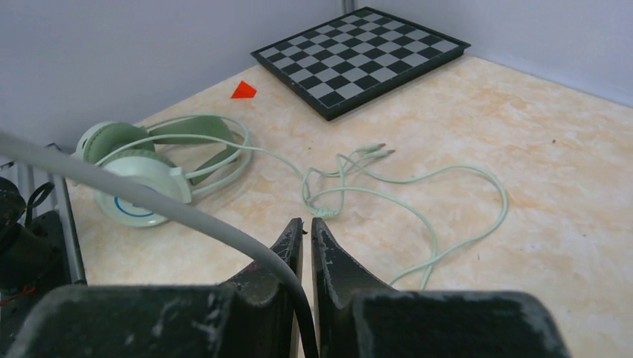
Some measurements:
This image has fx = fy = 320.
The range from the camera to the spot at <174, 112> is 62.4 centimeters.
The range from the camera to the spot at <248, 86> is 62.1 centimeters.
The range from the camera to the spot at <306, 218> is 40.1 centimeters.
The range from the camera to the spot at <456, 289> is 31.5 centimeters.
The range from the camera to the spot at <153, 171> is 38.2 centimeters.
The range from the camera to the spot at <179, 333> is 3.2 centimeters.
